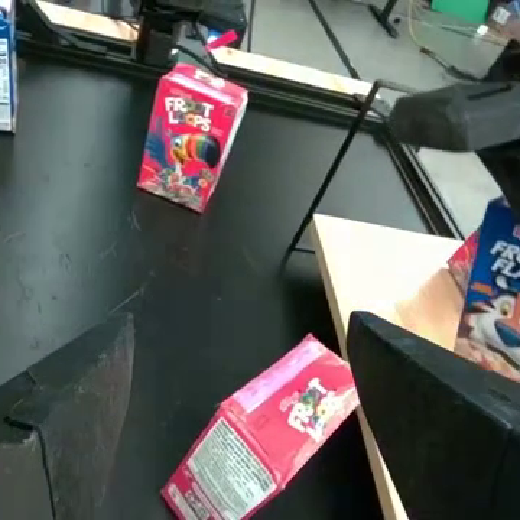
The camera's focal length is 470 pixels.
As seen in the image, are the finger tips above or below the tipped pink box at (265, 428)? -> Above.
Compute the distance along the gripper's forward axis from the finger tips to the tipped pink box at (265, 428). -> 6.7 centimeters.
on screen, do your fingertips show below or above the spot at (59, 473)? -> Above.
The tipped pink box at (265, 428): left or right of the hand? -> Right.
